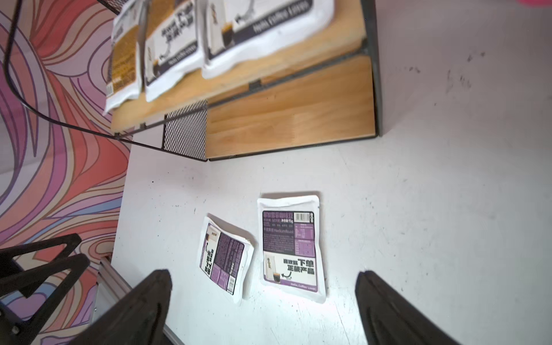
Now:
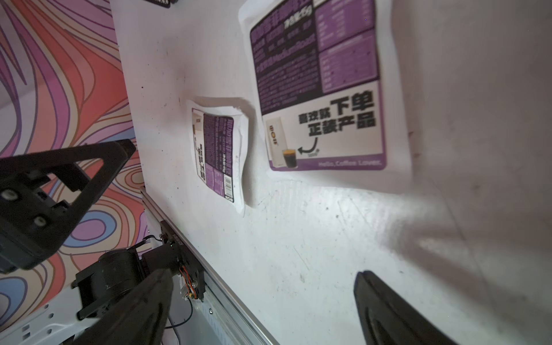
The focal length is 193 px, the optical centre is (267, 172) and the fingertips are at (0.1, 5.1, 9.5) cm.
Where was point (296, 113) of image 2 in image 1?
[282, 257]
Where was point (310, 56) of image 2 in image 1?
[291, 238]
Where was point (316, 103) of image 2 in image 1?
[292, 257]
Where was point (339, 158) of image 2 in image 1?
[300, 283]
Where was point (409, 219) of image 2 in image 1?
[326, 315]
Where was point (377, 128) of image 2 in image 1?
[314, 275]
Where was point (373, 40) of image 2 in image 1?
[313, 244]
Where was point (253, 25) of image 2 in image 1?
[265, 209]
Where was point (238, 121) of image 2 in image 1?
[247, 247]
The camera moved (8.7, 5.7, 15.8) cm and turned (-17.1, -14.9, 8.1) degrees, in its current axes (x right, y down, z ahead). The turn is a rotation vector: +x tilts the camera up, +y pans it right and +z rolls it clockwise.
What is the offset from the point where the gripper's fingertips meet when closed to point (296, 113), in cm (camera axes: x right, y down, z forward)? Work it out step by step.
Match in image 1: (282, 257)
Lens distortion: small, but non-square pixels can throw off triangulation
Depth by eye ≈ 12.7 cm
Right of the camera ≈ 1.9 cm
Down from the camera ≈ -3.6 cm
Offset = (right, down, depth) - fingertips = (1.9, -3.6, 12.7) - (0.1, 5.1, 9.5) = (1.8, -8.7, 3.2) cm
Between the fingers? no
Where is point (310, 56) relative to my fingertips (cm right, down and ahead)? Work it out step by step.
Match in image 1: (291, 238)
Lens distortion: small, but non-square pixels can throw off triangulation
Depth by eye ≈ 11.0 cm
Right of the camera ≈ 2.4 cm
Down from the camera ≈ -6.2 cm
Offset = (right, down, depth) - fingertips = (2.4, -6.2, 11.0) - (0.1, 5.1, 9.5) = (2.3, -11.3, 1.5) cm
Between the fingers? no
